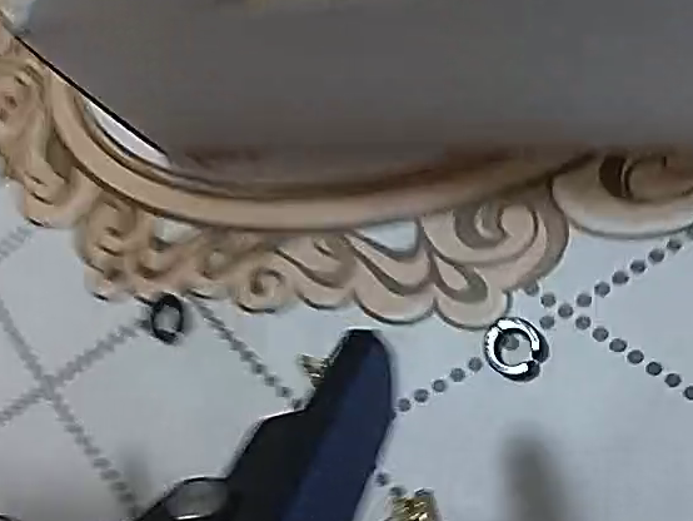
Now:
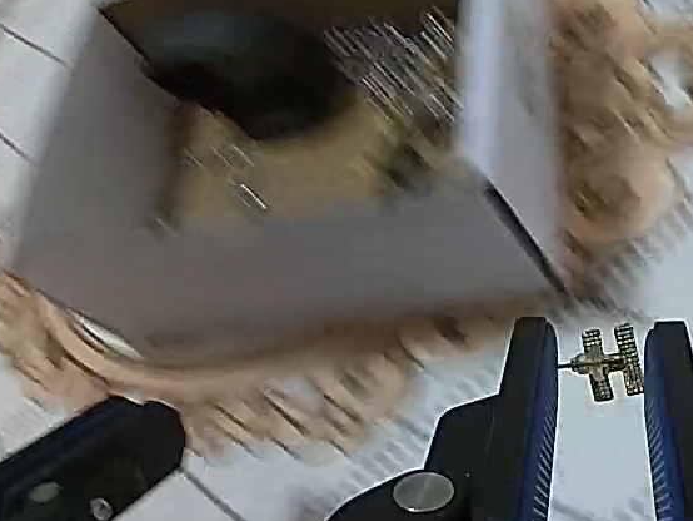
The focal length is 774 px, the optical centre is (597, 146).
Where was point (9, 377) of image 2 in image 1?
[3, 189]
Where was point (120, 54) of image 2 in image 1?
out of view
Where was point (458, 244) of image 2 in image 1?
out of view
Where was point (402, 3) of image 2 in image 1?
out of view
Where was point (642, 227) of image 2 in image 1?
out of view
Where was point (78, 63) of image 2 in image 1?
out of view
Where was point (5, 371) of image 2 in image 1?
out of view
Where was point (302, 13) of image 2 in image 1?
out of view
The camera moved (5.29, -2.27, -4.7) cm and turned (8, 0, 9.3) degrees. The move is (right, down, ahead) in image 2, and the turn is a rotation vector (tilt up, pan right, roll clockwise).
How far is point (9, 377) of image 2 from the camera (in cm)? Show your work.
Match in image 1: (3, 189)
Lens distortion: too large to triangulate
Estimated depth ≈ 25.7 cm
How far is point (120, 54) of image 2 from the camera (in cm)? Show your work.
Match in image 1: out of view, so can't triangulate
Estimated depth ≈ 27.3 cm
